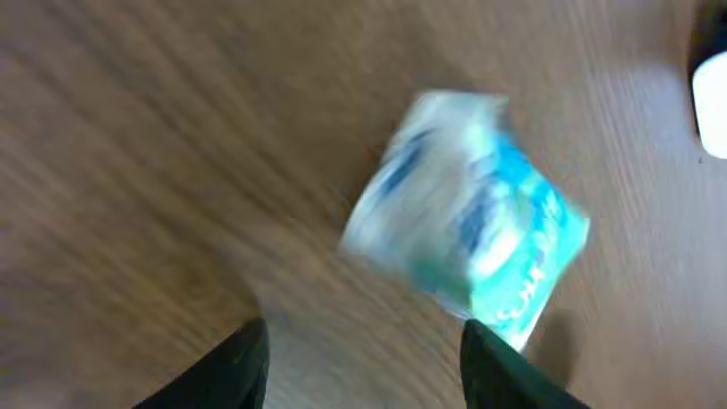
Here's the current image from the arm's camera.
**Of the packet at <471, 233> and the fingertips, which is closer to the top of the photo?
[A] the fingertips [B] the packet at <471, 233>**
B

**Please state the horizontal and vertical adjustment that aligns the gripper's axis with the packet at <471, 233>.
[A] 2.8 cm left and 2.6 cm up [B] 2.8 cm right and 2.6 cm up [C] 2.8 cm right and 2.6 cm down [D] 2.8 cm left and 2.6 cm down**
B

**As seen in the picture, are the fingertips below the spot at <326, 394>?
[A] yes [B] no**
B

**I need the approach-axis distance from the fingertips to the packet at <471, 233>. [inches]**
0.4 in

